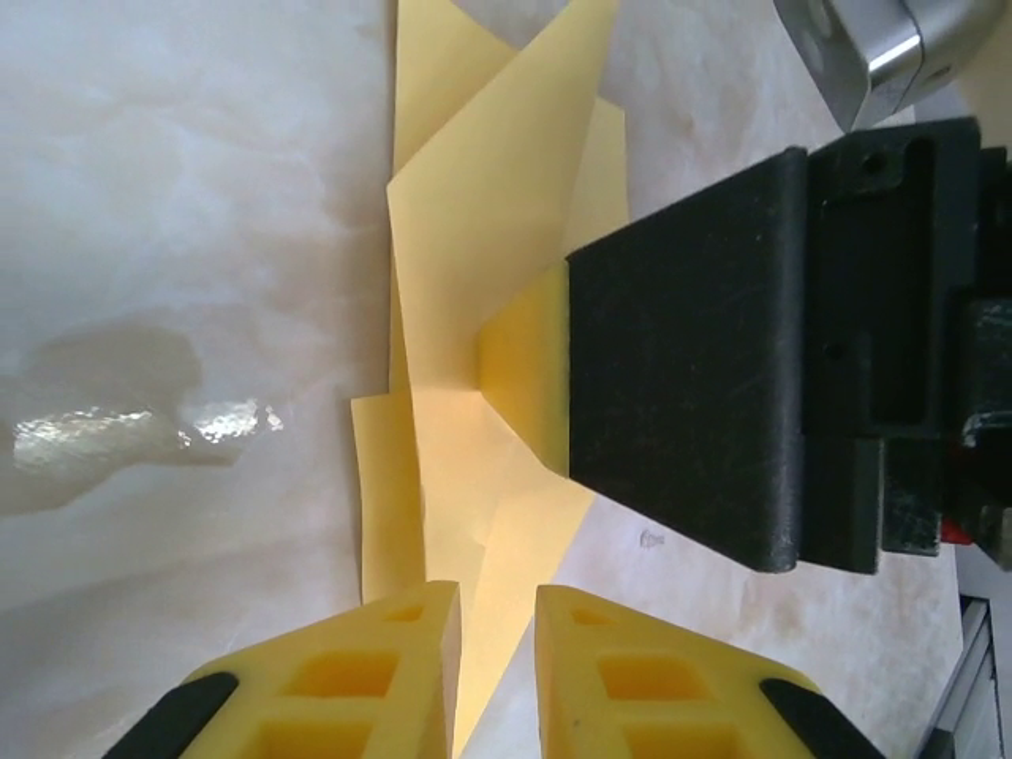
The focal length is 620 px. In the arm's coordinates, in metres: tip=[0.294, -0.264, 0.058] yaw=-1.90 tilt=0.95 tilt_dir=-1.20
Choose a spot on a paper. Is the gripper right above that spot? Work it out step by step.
Paper: pixel (511, 177)
Where the gripper would land: (336, 569)
Error right in the picture ≈ 0.048 m
Error up in the picture ≈ 0.096 m
Picture right, in the arm's axes = (cos(yaw), sin(yaw)) = (cos(-1.90), sin(-1.90)) = (-0.323, -0.946)
Picture up, in the arm's axes = (-sin(yaw), cos(yaw)) = (0.946, -0.323)
Move = error right × picture right + error up × picture up = 0.048 × (-0.323, -0.946) + 0.096 × (0.946, -0.323) = (0.075, -0.076) m
Target = tip + move = (0.294, -0.264) + (0.075, -0.076) = (0.369, -0.340) m
Length of the move = √(0.075² + (-0.076)²) = 0.107 m
Lined up (within 0.02 m)? 0.107 ≥ 0.02, so no
